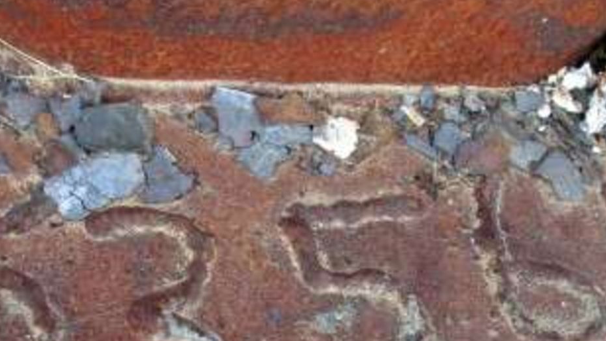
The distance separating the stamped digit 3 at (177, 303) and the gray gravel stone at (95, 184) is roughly 3 centimetres.
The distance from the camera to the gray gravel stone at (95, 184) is 35 centimetres.
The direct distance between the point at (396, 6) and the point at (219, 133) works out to 5 centimetres.
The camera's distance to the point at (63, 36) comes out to 35 centimetres.
